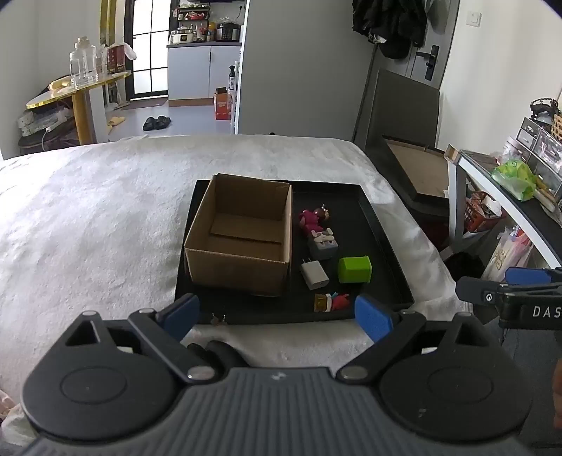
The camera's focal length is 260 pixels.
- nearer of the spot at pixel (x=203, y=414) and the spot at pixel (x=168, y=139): The spot at pixel (x=203, y=414)
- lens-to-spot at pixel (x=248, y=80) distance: 146.9 centimetres
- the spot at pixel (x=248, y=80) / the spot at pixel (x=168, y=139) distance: 94.4 centimetres
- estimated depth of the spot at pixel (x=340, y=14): 119.7 centimetres
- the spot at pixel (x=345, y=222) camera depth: 55.1 centimetres
